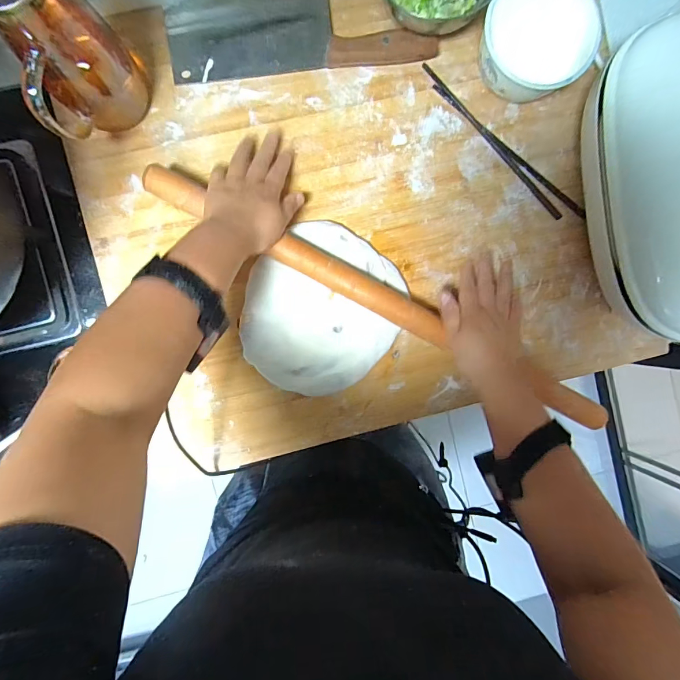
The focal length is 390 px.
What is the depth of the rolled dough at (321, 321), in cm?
46.2
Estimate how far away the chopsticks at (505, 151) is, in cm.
46.5
